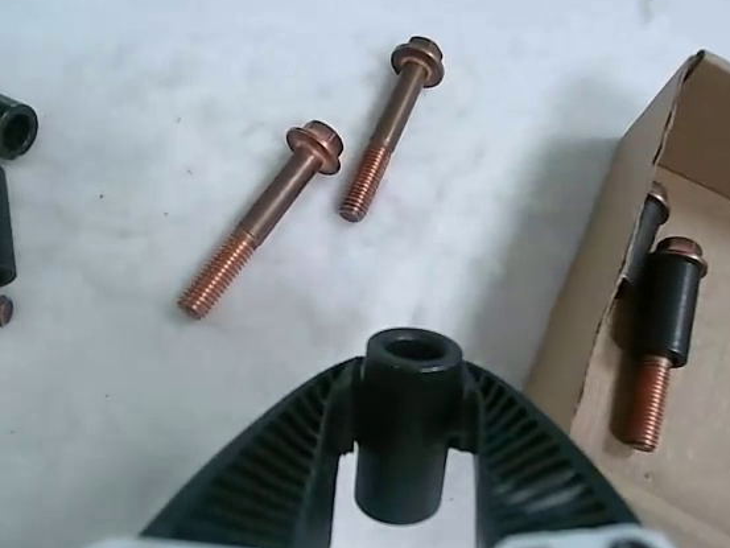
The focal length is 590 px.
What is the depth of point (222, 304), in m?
0.189
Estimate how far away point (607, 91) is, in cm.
25.9
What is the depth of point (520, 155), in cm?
23.6
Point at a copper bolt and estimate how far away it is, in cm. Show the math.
Pixel: (314, 144)
Edge pixels: (181, 295), (332, 130)
Span in pixels = √((332 - 181)² + (295 - 130)²) = 224 px
True span ≈ 7.3 cm
Distance from the camera = focal length × true span / span in pixels = 590 × 7.3 / 224 = 19.2 cm
